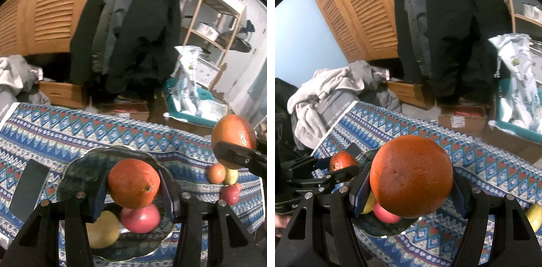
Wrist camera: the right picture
Could you estimate how far the point at [448, 189] is from the camera?
7.9 cm.
How far does the point at [508, 68] lie from the point of view of this shot?
26.9 cm.
Note to self: check how much farther the point at [499, 104] is from the camera than the point at [364, 222].
10.1 cm.
How far off is the point at [485, 120] from the point at [448, 189]?
63.4 cm.
What's the depth to the point at [332, 68]?
90.9 cm.
How much larger is the depth of the point at [464, 107] than that of the point at [485, 120]?
11.1 cm.
How much distance lies between the point at [332, 68] and the point at [464, 107], point to point?
115.3 cm.
